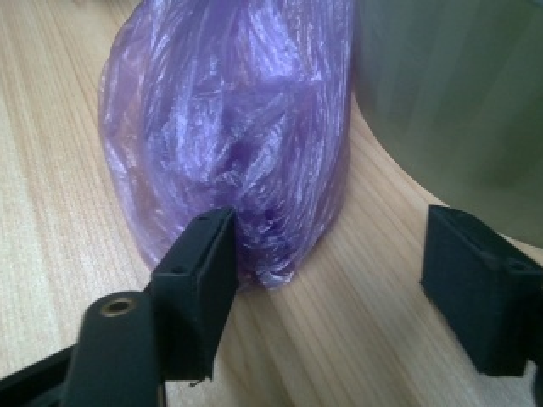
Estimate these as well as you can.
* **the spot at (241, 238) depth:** 9 centimeters
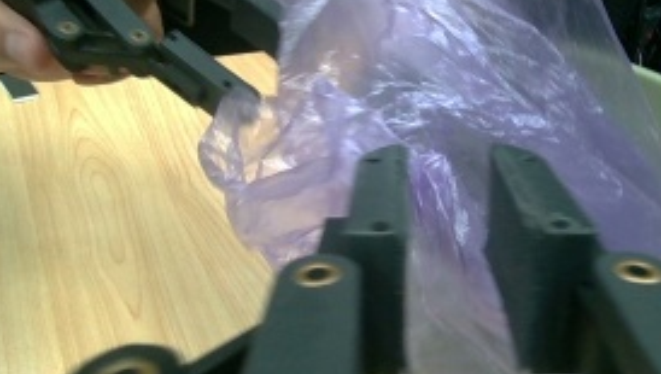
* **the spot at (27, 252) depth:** 39 centimeters
